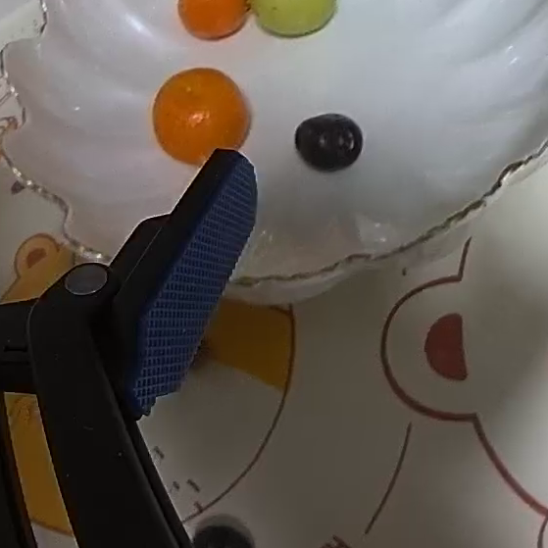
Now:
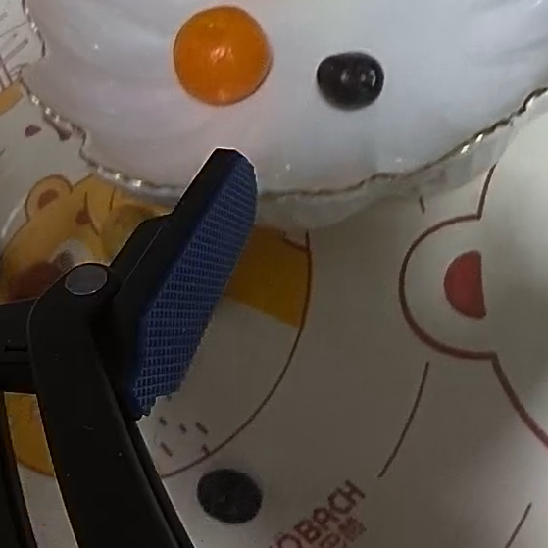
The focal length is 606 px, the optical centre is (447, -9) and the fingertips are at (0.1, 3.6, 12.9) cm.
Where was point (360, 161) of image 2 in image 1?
[339, 225]
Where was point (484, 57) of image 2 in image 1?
[463, 116]
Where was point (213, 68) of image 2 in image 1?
[192, 132]
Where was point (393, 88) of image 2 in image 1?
[371, 149]
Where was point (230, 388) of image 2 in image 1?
[220, 447]
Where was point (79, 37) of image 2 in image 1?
[59, 98]
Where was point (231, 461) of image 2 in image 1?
[223, 518]
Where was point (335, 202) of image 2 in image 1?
[310, 283]
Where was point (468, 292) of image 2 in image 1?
[449, 355]
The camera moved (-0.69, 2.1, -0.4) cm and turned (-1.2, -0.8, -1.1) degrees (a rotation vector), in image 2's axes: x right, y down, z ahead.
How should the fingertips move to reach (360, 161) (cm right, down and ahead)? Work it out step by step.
Match in image 1: (339, 225)
Lens distortion: too large to triangulate
Estimated depth ≈ 24.4 cm
Right of the camera ≈ -3.6 cm
Down from the camera ≈ 7.1 cm
From the fingertips = (right, down, depth) − fingertips = (-3.6, 7.1, 24.4) − (0.1, 3.6, 12.9) = (-3.7, 3.5, 11.5) cm
Between the fingers? no
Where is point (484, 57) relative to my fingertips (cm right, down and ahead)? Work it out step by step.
Match in image 1: (463, 116)
Lens distortion: small
Without the rotation = (463, 116) rotated by (1.2, 0.8, 1.1) degrees = (469, 103)
Disparity in y = 103 − 57 = 46 px
Pixels from centre = 103 − (-9) = 112 px
Depth = (focal length × move down − pixels from centre × move ahead) ÷ disparity = (606 × 2.1 − 112 × (-0.4)) ÷ 46 = (1272.6 − (-44.8)) ÷ 46 = 1317.4 ÷ 46 = 28.6 cm
Right of the camera = (x − centre x) × depth ÷ focal length = (484 − 447) × 28.6 ÷ 606 = 1.7 cm
Down from the camera = (y − centre y) × depth ÷ focal length = (57 − (-9)) × 28.6 ÷ 606 = 3.1 cm
From the fingertips = (right, down, depth) − fingertips = (1.7, 3.1, 28.6) − (0.1, 3.6, 12.9) = (1.6, -0.5, 15.7) cm
Between the fingers? no
